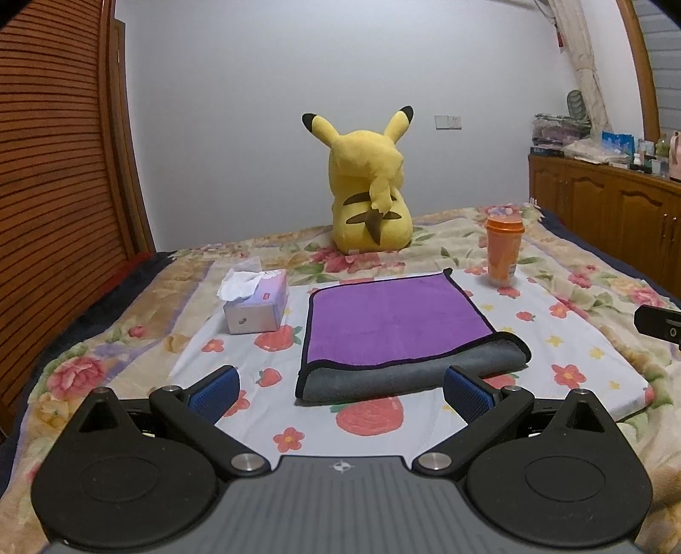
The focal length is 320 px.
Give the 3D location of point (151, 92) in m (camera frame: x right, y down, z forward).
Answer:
(-1.224, -1.284, 1.418)

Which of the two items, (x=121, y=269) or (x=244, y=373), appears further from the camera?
(x=121, y=269)

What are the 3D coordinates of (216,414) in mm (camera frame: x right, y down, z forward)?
(-52, 48, 115)

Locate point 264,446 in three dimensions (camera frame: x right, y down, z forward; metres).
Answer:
(-0.087, 0.163, 0.308)

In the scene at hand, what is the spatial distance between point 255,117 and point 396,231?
1302mm

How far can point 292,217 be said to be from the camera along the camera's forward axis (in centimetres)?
185.9

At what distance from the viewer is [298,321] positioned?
0.556 meters

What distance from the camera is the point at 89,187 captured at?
653 millimetres

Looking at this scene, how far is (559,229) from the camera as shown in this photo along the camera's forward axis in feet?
3.148

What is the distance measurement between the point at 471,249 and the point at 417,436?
67.7 cm

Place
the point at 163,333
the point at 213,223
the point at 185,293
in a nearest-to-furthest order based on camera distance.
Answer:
the point at 163,333 → the point at 185,293 → the point at 213,223

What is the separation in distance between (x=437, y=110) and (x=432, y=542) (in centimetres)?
203.9

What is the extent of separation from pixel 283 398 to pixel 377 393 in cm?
11.8

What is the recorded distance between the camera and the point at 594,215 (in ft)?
4.089

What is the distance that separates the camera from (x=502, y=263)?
1.875ft

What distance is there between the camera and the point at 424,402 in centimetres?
35.0

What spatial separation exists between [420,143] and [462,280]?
4.606 feet

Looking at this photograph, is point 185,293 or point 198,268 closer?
point 185,293

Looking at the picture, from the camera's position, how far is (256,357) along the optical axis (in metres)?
0.466

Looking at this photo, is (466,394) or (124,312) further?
(124,312)

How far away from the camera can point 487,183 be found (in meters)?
1.828

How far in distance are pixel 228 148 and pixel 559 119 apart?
2.001 metres

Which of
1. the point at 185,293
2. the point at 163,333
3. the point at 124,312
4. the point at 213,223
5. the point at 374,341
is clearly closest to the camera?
the point at 374,341
